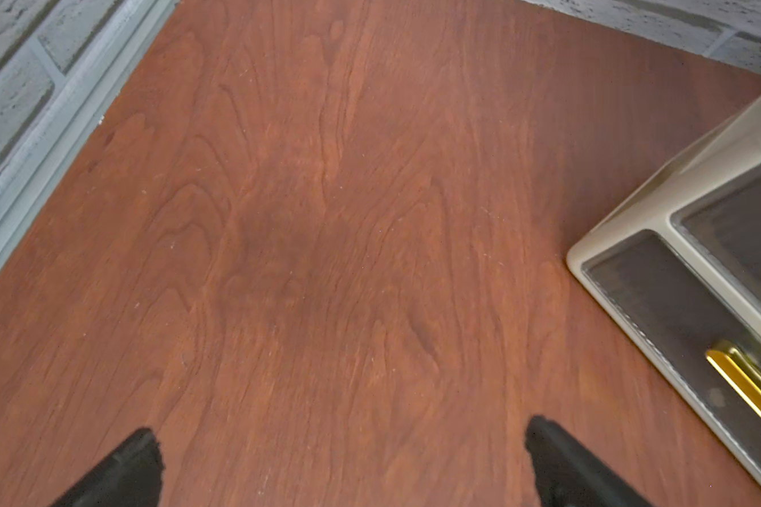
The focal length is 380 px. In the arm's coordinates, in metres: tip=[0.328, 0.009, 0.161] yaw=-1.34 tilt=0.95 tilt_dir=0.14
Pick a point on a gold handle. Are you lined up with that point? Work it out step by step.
Gold handle: pixel (735, 367)
Where the gripper would land if lowered vertically: (320, 431)
Offset right in the picture ≈ 0.227 m
Offset up in the picture ≈ 0.028 m
Picture right, in the arm's axes = (cos(yaw), sin(yaw)) = (cos(-1.34), sin(-1.34)) = (0.229, -0.973)
Picture up, in the arm's axes = (-sin(yaw), cos(yaw)) = (0.973, 0.229)
Move = offset right × picture right + offset up × picture up = 0.227 × (0.229, -0.973) + 0.028 × (0.973, 0.229) = (0.079, -0.214) m
New position = tip + move = (0.328, 0.009) + (0.079, -0.214) = (0.407, -0.205) m
Length of the move = √(0.079² + (-0.214)²) = 0.228 m
Lined up (within 0.02 m)? 0.228 ≥ 0.02, so no
